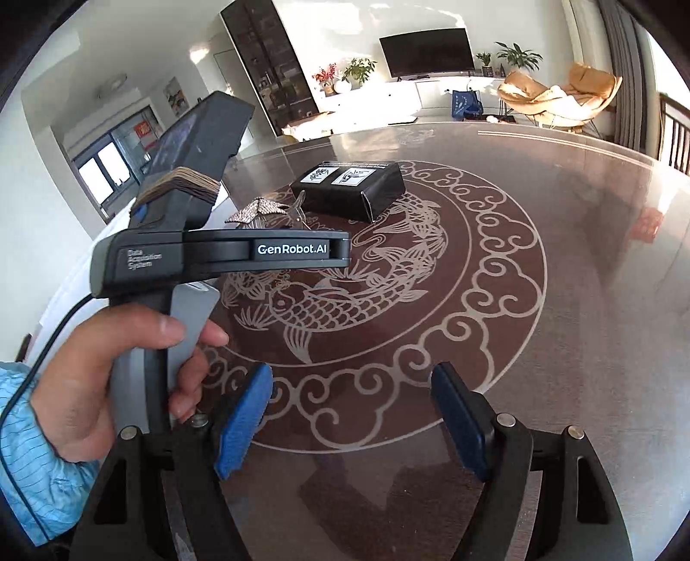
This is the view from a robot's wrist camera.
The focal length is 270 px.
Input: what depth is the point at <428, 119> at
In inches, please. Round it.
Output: 80 in
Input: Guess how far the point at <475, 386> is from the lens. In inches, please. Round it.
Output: 4 in
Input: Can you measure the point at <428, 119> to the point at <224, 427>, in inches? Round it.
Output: 107 in
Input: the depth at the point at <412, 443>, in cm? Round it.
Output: 11 cm
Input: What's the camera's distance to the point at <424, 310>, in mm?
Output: 151 mm
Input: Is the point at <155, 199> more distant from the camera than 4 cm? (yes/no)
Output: Yes
